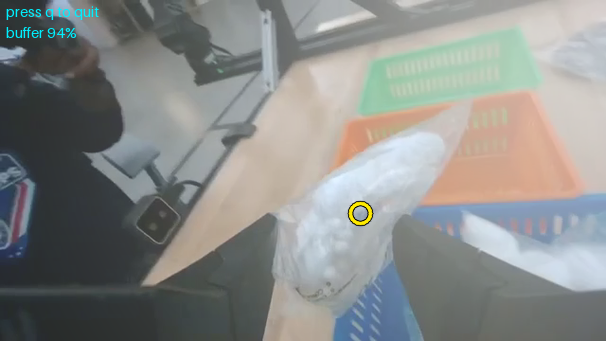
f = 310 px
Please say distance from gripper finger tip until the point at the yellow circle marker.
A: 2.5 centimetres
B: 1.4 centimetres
B
